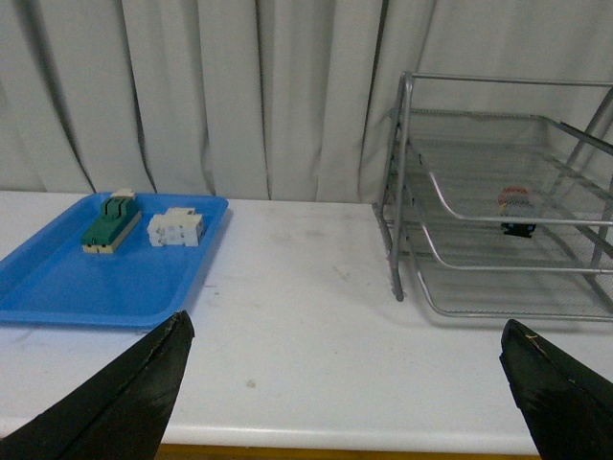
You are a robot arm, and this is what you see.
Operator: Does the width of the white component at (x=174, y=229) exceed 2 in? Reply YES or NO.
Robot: YES
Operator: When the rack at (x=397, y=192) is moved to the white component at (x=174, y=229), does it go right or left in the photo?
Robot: left
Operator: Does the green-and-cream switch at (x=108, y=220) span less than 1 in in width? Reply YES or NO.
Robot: NO
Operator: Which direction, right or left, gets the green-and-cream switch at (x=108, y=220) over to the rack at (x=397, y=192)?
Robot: right
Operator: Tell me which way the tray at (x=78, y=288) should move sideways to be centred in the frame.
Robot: right
